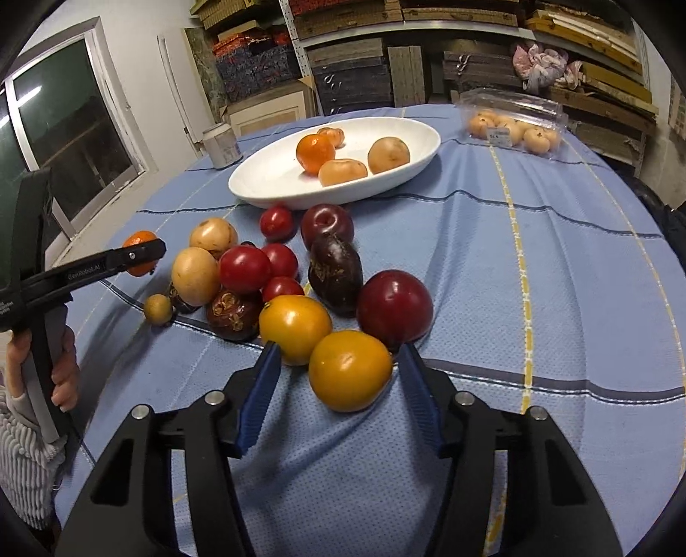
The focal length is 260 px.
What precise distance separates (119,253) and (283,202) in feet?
0.482

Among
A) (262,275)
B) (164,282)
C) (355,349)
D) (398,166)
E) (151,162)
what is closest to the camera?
(355,349)

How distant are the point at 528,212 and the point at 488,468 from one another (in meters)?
0.226

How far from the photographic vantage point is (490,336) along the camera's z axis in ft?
0.425

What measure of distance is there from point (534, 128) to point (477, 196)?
0.216 metres

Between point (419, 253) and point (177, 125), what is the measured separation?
162.6cm

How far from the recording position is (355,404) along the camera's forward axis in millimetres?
106

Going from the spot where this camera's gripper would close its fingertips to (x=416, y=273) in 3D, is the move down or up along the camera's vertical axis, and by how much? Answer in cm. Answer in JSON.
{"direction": "up", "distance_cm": 4.2}

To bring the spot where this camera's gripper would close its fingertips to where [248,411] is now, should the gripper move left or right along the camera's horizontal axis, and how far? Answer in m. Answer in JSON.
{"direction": "left", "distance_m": 0.029}

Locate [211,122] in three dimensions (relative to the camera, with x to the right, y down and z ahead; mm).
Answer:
(-812, -1015, 1304)

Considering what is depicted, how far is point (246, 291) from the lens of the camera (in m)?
0.154

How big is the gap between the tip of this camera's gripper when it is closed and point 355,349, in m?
0.023

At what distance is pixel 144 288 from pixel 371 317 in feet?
0.877

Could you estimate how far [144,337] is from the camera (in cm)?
19.0

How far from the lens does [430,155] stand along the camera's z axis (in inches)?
8.46

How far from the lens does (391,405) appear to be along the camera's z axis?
119 millimetres

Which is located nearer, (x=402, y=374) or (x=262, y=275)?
(x=402, y=374)

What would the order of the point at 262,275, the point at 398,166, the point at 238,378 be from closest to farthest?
the point at 238,378, the point at 262,275, the point at 398,166

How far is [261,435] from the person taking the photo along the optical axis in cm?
12.0

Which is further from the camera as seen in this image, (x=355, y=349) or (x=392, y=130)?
(x=392, y=130)

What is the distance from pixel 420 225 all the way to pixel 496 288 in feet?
0.269

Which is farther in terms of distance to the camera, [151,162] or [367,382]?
[151,162]

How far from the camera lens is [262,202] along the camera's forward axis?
22.7cm

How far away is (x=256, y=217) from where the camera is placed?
27.5 centimetres

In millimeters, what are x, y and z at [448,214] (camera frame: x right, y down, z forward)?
(92, -57, 203)

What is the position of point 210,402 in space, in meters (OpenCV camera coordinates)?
(-0.040, 0.038, 0.069)

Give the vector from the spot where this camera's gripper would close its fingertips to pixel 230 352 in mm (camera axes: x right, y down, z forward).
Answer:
(-74, 11, 33)
